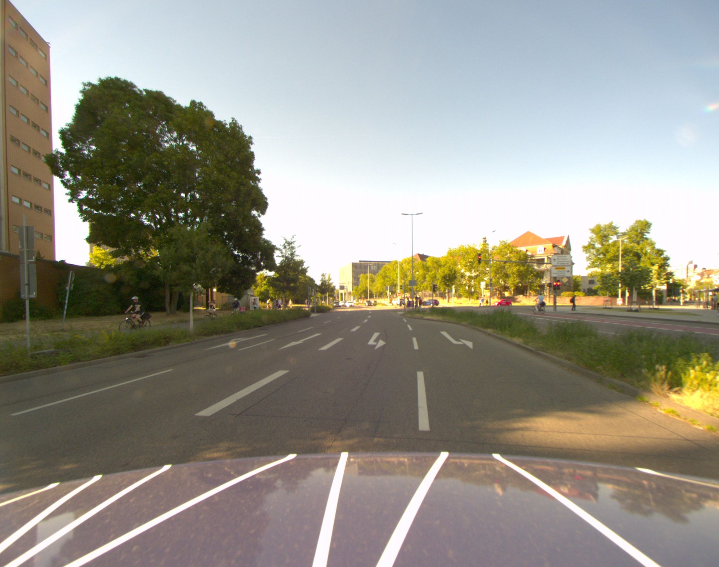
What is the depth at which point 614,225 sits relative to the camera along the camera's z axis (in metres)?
84.8

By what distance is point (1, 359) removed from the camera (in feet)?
21.8

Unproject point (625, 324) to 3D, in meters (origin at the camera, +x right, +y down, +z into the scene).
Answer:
(15.12, 2.39, 17.49)

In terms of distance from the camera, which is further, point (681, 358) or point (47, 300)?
point (47, 300)

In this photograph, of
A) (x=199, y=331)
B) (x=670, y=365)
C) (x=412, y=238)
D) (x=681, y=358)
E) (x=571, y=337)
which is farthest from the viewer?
(x=412, y=238)

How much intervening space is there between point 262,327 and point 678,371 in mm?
17756

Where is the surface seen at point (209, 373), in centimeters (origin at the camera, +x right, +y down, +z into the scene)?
(-386, 229, 720)

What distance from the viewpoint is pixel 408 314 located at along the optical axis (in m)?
27.3

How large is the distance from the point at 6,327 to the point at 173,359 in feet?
48.6

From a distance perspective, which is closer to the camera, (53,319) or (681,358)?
(681,358)

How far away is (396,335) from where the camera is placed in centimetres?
1376

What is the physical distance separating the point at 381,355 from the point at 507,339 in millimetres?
5032

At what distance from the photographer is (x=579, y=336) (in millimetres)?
8643

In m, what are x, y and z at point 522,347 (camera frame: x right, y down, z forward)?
(4.96, 1.99, 9.17)

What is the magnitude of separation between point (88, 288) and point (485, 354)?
3146 cm

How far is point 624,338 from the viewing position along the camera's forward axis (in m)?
7.35

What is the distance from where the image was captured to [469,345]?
34.0 ft

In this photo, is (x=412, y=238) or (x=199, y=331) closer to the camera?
(x=199, y=331)

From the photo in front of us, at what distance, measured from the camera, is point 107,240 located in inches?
996

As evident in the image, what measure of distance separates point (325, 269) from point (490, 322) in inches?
1233

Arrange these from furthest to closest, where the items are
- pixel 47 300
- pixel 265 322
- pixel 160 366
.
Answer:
pixel 47 300, pixel 265 322, pixel 160 366

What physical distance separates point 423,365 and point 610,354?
12.0 ft

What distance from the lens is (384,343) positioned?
11.4 m
